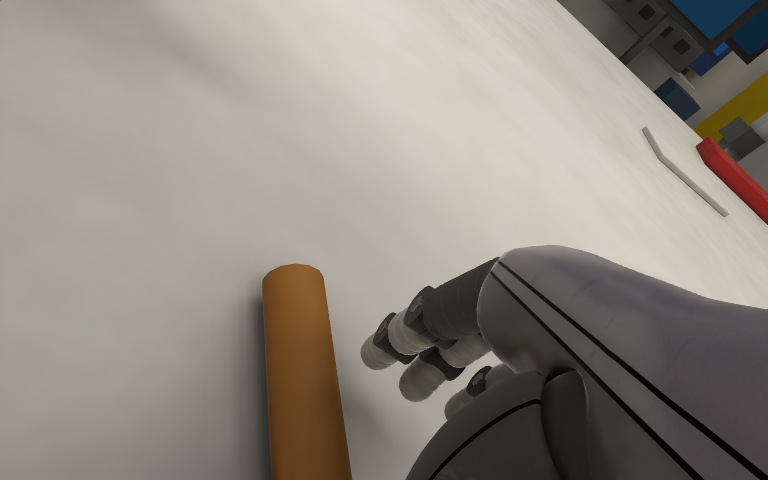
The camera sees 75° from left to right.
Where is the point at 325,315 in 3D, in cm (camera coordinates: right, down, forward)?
(-2.6, 3.4, 22.8)

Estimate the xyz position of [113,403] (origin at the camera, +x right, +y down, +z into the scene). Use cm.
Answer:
(-9.7, 5.8, 18.0)

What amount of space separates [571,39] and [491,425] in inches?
74.66

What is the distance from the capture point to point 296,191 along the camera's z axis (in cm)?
31.7

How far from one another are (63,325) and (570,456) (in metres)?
0.19

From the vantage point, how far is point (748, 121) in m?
3.80

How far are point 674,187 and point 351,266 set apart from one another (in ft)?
3.58

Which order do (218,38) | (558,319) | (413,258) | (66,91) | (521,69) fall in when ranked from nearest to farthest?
1. (558,319)
2. (66,91)
3. (413,258)
4. (218,38)
5. (521,69)

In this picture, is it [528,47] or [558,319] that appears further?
[528,47]

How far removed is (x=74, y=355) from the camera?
18.2cm

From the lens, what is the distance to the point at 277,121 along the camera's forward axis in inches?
13.86

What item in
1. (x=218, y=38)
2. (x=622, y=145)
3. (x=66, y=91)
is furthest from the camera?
(x=622, y=145)

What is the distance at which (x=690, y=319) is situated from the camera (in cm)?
6.4

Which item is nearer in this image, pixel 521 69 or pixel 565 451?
pixel 565 451

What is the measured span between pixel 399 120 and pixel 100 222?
0.31 metres

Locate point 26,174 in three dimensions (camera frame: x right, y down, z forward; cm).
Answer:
(-15.2, -2.8, 21.4)

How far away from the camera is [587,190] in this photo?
27.91 inches

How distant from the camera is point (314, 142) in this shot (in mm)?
364

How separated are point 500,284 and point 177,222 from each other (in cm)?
18.5

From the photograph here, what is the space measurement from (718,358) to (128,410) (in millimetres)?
187

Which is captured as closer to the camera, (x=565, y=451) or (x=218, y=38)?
(x=565, y=451)

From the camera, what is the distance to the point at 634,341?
66mm

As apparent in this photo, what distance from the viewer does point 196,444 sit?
189 millimetres
